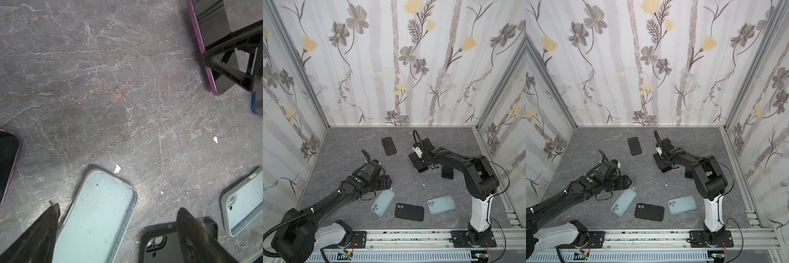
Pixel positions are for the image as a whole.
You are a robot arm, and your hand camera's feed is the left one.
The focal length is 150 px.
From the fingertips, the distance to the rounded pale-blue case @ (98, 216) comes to 9.6 centimetres.
